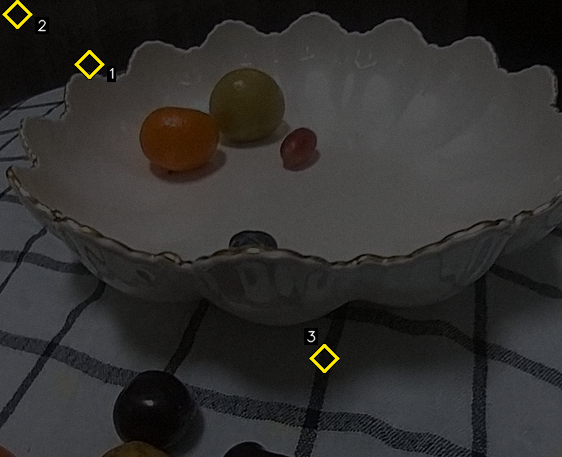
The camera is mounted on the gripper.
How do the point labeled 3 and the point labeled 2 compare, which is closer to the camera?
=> The point labeled 3
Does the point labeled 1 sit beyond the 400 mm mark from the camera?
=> Yes
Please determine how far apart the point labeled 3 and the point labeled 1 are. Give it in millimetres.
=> About 612 mm
